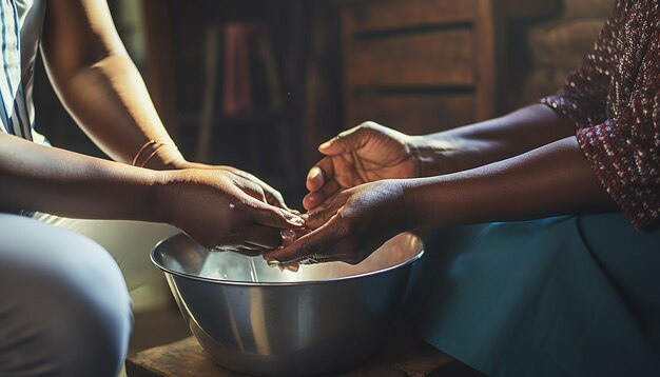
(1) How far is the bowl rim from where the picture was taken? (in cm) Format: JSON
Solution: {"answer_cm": 131}
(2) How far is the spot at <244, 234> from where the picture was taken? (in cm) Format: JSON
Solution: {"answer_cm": 135}
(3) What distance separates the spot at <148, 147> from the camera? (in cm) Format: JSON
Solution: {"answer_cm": 157}
